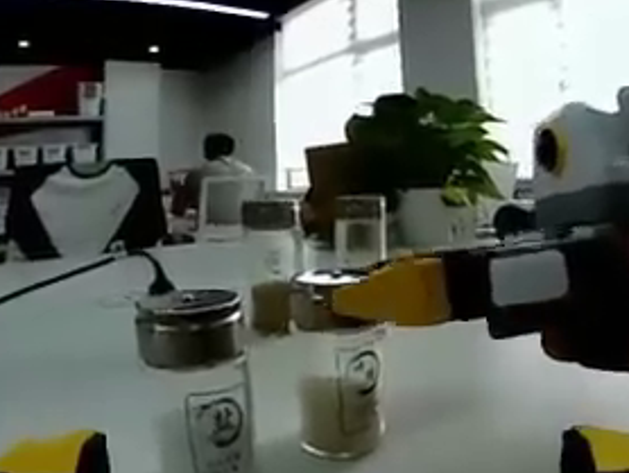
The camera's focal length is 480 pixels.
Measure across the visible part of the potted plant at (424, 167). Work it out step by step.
True span ≈ 35.5 cm
Edge pixels: (360, 183), (503, 148)
Apparent span = sqrt((503 - 360)^2 + (183 - 148)^2) = 147 px
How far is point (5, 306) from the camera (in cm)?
51.3
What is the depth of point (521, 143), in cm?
259.0
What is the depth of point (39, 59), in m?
4.265
